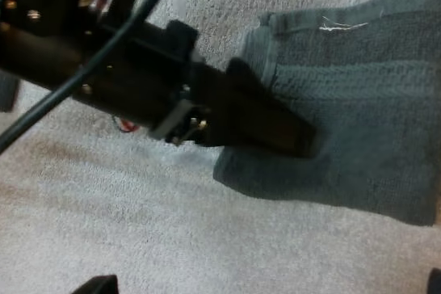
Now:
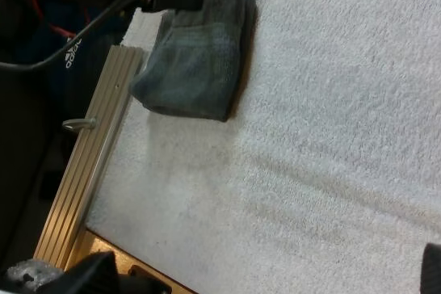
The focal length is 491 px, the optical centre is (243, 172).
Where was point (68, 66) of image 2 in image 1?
out of view
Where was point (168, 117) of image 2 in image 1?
out of view
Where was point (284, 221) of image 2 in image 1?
[89, 210]
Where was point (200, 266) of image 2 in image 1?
[2, 276]
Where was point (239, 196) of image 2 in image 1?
[37, 192]
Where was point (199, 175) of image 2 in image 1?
out of view
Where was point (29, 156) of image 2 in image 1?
out of view
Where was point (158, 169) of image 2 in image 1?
out of view
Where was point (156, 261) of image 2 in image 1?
out of view
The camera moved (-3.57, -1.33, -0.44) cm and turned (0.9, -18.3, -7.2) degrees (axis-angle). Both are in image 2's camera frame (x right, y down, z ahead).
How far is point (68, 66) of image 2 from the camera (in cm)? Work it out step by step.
In image 1: out of view, so can't triangulate
Estimated depth ≈ 129.4 cm
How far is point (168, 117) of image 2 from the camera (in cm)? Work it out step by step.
In image 1: out of view, so can't triangulate
Estimated depth ≈ 63.9 cm
